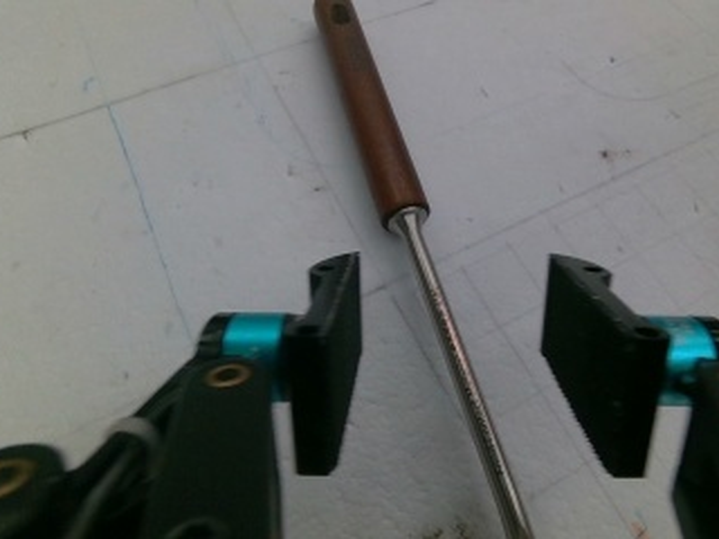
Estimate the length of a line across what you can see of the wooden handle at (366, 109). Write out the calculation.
Actual size ≈ 1.5 cm
Opposite edges: (350, 115), (388, 102)
Apparent size = √((388 − 350)² + (115 − 102)²) = 40 px
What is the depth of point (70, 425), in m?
0.14
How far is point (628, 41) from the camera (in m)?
0.23
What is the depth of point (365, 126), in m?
0.18
